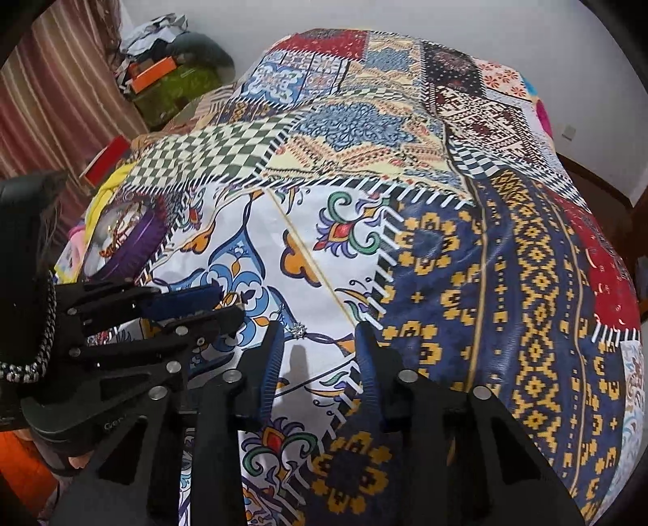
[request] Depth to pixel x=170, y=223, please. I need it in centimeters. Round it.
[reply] 23
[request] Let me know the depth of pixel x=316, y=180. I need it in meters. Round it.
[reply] 0.18
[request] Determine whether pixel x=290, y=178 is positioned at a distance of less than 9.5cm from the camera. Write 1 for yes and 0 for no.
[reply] 0
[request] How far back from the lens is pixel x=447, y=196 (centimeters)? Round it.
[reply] 15
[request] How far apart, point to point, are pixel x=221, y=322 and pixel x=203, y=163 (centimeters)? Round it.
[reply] 17
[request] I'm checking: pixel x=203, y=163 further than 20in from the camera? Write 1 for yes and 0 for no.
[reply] 0
